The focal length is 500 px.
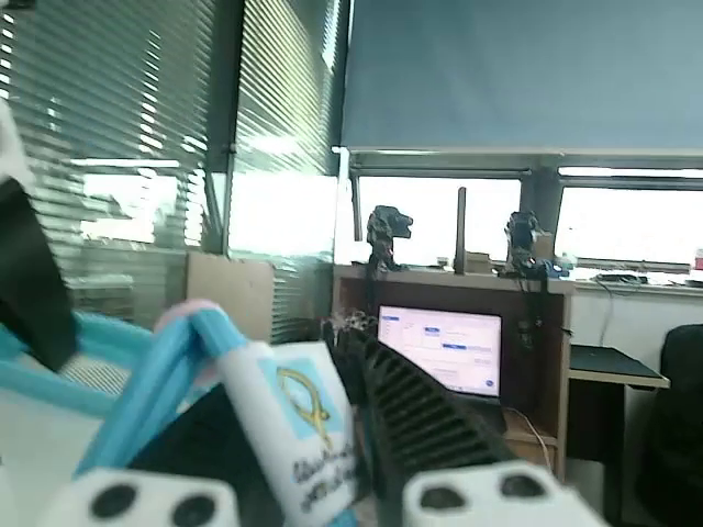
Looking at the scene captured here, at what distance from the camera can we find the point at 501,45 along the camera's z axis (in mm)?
1926

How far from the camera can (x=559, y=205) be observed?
6.553ft

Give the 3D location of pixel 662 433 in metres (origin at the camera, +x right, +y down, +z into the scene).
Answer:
(0.948, 0.524, 1.489)

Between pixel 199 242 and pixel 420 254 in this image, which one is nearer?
pixel 199 242

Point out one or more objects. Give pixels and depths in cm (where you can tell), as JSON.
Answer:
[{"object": "white printed tag", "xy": [299, 422]}, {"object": "lit monitor", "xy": [439, 349], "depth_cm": 126.5}, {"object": "grey roller shade", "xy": [527, 77], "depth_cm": 189.6}]

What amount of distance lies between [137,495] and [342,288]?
44.11 inches

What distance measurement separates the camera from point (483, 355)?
1245mm

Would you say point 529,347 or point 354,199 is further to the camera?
point 354,199

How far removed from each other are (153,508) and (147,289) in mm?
1042

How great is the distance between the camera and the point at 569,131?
185.1 centimetres

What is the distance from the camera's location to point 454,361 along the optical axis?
1.258 meters

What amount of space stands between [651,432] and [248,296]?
127.8cm

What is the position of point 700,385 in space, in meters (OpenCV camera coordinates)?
(1.005, 0.363, 1.410)

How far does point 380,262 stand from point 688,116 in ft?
4.488

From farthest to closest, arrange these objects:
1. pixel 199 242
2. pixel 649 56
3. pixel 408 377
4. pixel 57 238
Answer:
1. pixel 649 56
2. pixel 199 242
3. pixel 57 238
4. pixel 408 377

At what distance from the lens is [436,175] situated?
6.916 ft

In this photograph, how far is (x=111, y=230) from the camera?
37.26 inches

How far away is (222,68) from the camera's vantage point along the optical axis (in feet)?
4.073
